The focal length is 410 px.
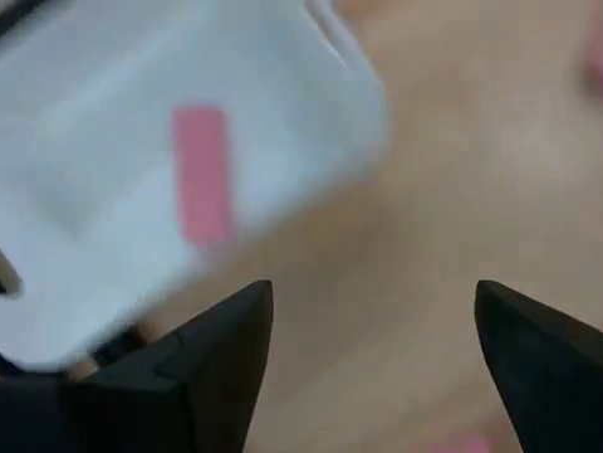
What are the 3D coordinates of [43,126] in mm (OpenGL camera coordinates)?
(-151, 59, -254)

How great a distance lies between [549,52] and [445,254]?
12.9 centimetres

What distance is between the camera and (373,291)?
0.796ft

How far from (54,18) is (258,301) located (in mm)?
186

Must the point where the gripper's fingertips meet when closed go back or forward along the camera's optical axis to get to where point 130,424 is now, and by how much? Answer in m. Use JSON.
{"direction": "back", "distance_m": 0.062}

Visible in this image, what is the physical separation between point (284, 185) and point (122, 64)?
0.116m

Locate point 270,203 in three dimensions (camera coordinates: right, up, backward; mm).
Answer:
(-18, 14, -245)

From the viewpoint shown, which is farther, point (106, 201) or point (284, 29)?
point (106, 201)

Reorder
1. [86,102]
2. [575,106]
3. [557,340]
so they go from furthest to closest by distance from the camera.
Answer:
1. [86,102]
2. [575,106]
3. [557,340]

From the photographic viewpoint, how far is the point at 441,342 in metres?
0.240

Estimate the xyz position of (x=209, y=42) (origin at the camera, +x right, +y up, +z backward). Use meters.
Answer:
(-0.052, 0.106, -0.240)

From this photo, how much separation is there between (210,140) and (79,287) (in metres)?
0.106

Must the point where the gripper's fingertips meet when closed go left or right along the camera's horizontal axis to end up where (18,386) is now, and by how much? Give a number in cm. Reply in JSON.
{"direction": "left", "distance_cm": 4.5}

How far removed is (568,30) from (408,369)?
0.217 meters

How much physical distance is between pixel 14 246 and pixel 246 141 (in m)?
0.131

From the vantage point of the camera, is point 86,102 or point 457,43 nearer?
point 457,43

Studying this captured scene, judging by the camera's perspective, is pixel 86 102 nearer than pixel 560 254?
No

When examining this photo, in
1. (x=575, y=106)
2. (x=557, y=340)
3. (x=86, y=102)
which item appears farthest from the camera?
(x=86, y=102)

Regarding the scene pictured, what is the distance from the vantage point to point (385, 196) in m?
0.237

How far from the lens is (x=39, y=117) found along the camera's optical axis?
0.251m

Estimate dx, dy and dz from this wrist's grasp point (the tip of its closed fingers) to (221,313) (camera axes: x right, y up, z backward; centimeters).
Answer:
(-3.7, 0.3, 2.5)

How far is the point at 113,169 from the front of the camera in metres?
0.253

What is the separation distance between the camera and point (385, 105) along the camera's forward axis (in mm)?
232

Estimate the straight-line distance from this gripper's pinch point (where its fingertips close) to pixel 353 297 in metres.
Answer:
0.139

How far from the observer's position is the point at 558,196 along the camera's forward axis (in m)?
0.224

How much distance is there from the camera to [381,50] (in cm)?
23.0

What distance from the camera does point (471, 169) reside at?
229mm
